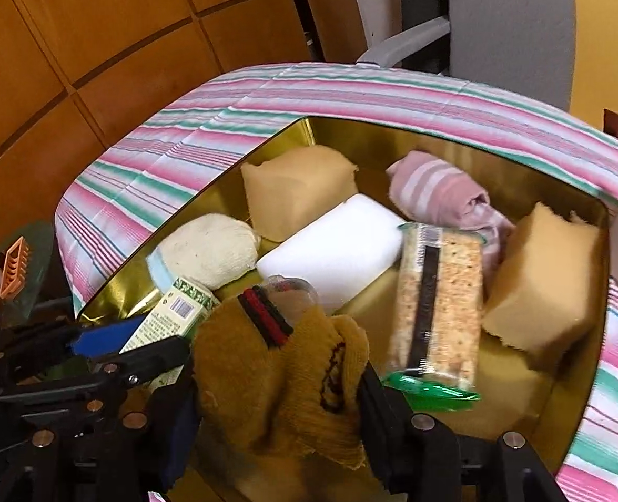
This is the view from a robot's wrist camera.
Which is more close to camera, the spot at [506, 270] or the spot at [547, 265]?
the spot at [547, 265]
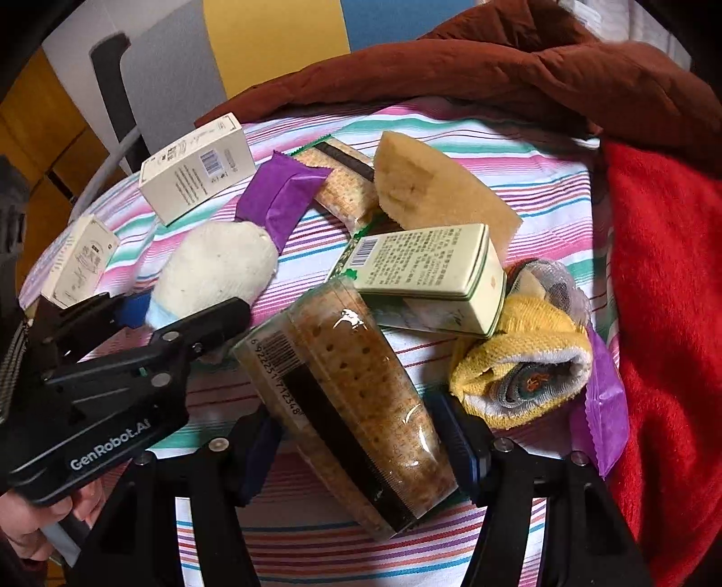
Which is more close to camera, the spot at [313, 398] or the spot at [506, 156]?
the spot at [313, 398]
